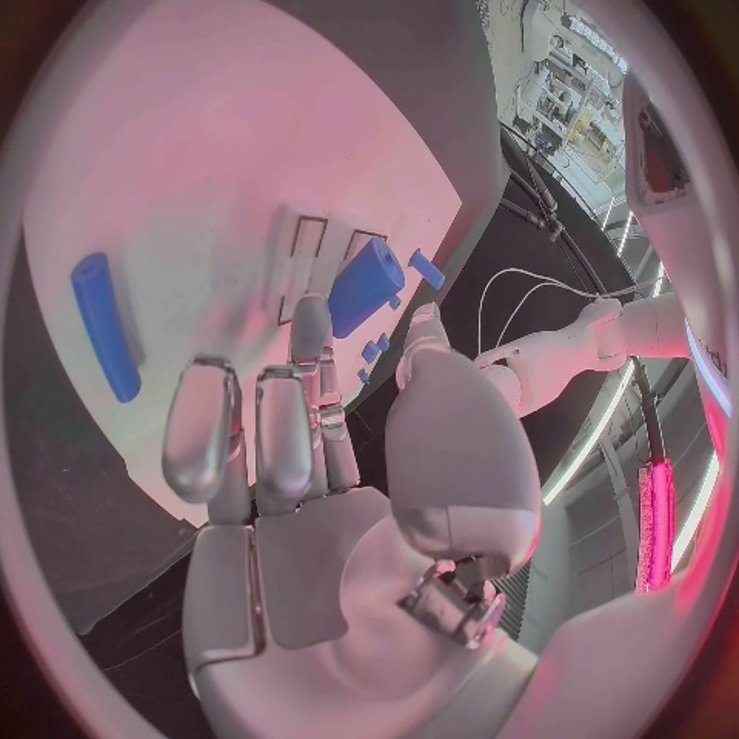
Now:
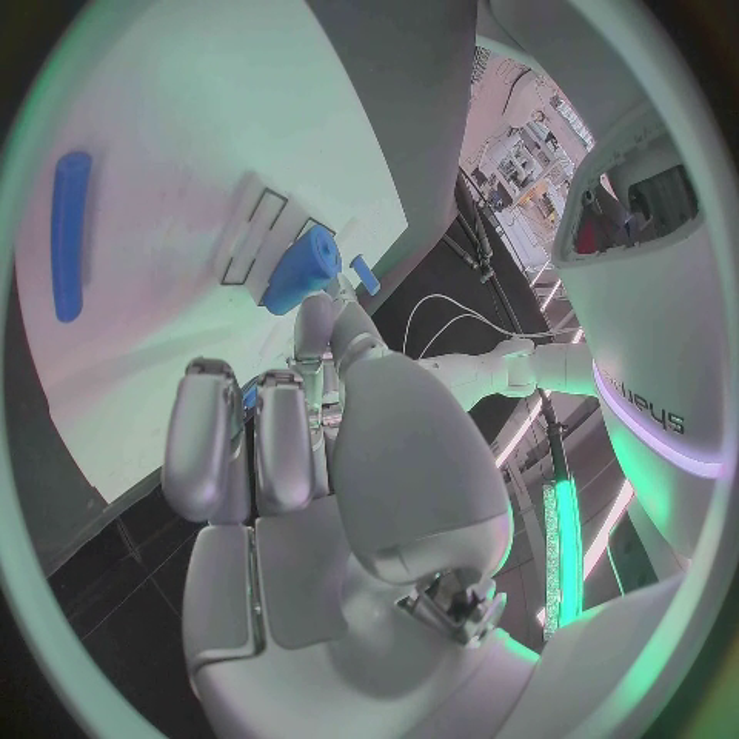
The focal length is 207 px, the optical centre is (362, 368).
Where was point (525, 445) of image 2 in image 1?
[619, 418]
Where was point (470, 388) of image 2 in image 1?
[558, 369]
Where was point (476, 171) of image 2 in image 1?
[516, 120]
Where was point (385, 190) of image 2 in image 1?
[430, 173]
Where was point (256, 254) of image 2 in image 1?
[308, 285]
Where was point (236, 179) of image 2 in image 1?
[266, 219]
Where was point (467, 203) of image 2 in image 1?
[517, 158]
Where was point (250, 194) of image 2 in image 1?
[286, 228]
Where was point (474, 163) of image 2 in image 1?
[513, 112]
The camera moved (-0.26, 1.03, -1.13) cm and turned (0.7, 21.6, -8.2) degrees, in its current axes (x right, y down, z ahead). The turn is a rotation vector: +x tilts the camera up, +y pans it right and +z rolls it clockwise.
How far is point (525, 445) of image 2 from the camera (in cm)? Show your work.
In image 1: (619, 418)
Lens distortion: too large to triangulate
Depth ≈ 247.2 cm
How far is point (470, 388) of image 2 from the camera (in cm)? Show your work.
In image 1: (558, 369)
Lens distortion: too large to triangulate
Depth ≈ 39.2 cm
